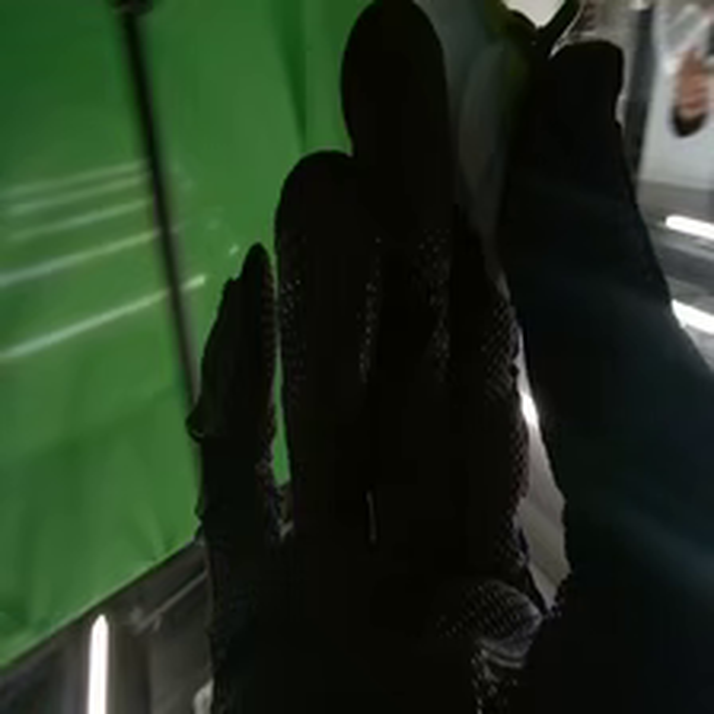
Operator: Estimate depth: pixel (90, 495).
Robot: 1142 mm
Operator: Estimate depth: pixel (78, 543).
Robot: 1139 mm
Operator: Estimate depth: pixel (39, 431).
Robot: 1035 mm
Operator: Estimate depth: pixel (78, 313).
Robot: 1048 mm
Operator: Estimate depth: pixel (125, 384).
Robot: 1154 mm
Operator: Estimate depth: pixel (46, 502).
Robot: 1071 mm
